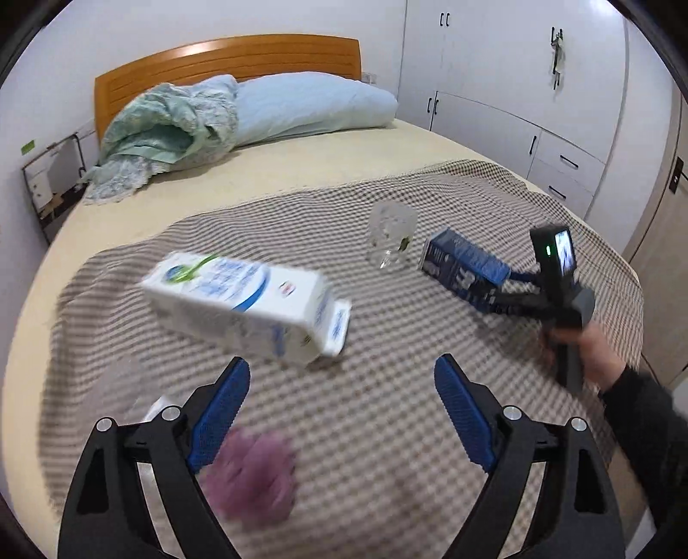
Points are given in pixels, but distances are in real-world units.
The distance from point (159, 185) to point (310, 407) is 0.76 m.
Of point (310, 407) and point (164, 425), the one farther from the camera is point (310, 407).
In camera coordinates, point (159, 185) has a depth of 0.60 m.
